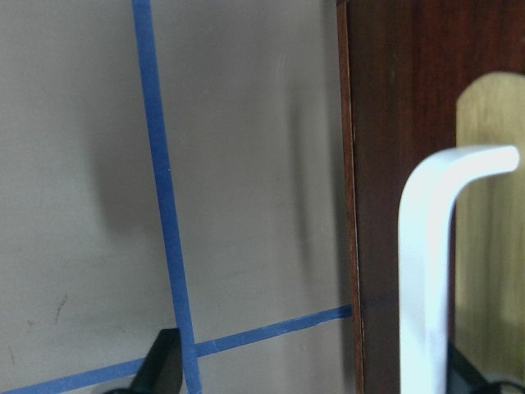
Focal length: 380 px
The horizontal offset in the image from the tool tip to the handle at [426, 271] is 4 cm to the right.
